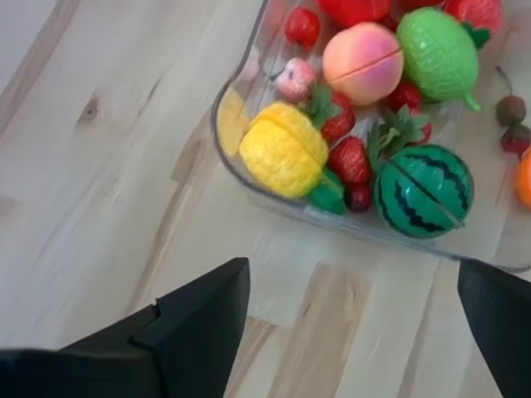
Turn the picture a quarter turn counterclockwise: would the striped green watermelon seen at <423, 192> be above or below the yellow fruit seen at <283, 150>?
Options: below | above
-> above
Leave the rightmost of the two items and take the other. Which one gets taken, the striped green watermelon seen at <423, 192> or the yellow fruit seen at <283, 150>?
Options: the striped green watermelon | the yellow fruit
-> the yellow fruit
